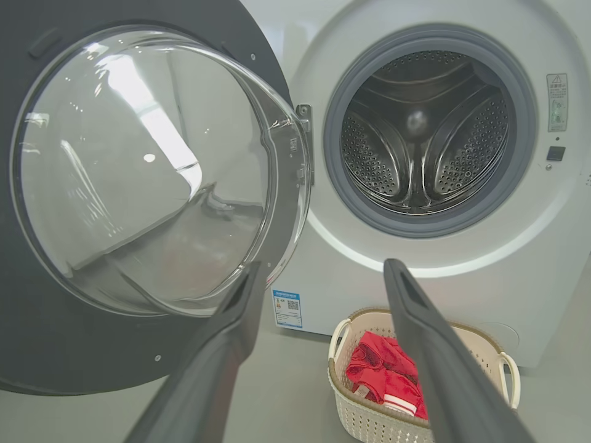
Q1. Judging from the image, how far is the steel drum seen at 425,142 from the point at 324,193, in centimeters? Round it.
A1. 20 cm

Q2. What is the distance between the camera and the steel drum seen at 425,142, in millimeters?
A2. 521 mm

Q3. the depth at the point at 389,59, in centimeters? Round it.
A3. 46 cm

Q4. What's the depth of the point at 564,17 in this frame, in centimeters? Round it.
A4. 35 cm

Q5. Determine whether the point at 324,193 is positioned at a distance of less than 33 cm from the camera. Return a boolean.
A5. false

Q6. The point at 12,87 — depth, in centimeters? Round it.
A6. 20 cm

